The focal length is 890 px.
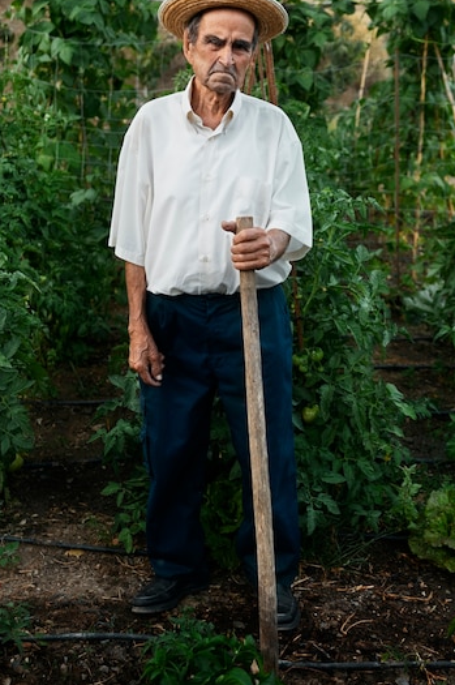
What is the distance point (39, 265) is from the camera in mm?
4065

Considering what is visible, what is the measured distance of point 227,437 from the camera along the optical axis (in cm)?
308

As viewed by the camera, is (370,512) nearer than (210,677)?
No

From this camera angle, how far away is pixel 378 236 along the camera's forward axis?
608 centimetres

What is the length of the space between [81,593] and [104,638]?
12.8 inches

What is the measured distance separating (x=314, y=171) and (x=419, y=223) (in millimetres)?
2276

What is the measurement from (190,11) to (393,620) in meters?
1.94

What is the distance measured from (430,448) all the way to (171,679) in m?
2.23

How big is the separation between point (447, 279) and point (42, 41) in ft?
8.74

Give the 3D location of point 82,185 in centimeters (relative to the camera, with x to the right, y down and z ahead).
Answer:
(-85, -92, 521)

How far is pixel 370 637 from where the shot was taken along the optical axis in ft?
9.03

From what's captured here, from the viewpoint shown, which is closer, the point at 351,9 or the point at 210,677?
the point at 210,677

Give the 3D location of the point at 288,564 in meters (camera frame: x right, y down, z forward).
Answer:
(0.19, 0.69, 2.78)

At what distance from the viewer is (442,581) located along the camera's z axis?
10.1 feet

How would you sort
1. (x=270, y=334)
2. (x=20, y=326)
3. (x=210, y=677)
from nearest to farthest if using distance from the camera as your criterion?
(x=210, y=677), (x=270, y=334), (x=20, y=326)

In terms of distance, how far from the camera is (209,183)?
240 cm

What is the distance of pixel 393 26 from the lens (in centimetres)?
579

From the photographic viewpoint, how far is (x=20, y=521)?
3.39 meters

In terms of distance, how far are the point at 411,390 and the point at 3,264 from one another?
2.33 meters

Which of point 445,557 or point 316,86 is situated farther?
point 316,86

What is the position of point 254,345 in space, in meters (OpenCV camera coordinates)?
(0.07, 0.01, 2.20)

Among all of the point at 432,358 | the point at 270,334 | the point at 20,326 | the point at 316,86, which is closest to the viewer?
the point at 270,334

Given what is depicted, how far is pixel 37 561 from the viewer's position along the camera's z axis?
10.3 ft
